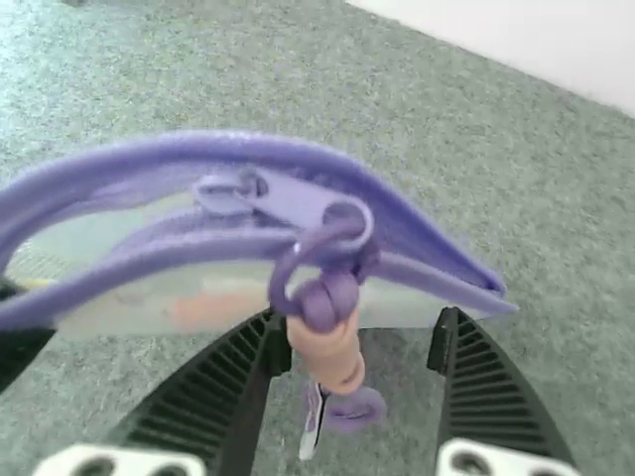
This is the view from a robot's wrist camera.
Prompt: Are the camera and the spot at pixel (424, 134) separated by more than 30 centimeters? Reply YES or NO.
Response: YES

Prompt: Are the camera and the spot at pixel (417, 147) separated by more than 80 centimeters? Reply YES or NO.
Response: NO

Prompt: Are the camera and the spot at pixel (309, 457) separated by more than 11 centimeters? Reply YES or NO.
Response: YES

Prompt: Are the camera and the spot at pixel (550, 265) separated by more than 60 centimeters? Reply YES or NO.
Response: NO

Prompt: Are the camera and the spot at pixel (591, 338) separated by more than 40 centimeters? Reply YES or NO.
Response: NO

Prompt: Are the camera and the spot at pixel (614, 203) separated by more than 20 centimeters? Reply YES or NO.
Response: YES

